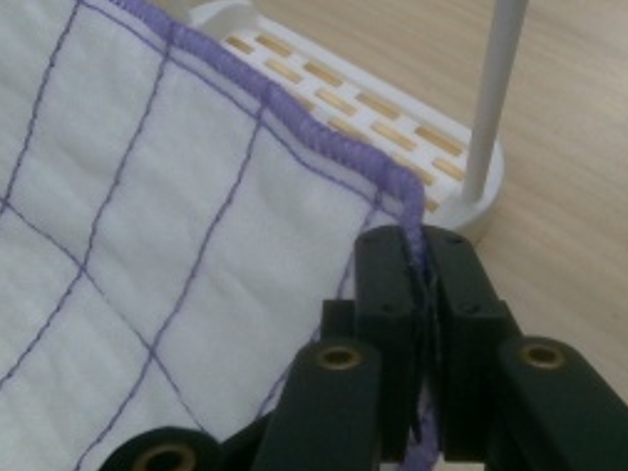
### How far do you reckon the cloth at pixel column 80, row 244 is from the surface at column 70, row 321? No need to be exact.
~0.03 m

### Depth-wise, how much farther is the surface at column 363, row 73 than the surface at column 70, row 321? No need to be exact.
~0.03 m

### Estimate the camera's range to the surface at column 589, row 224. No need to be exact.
~0.20 m

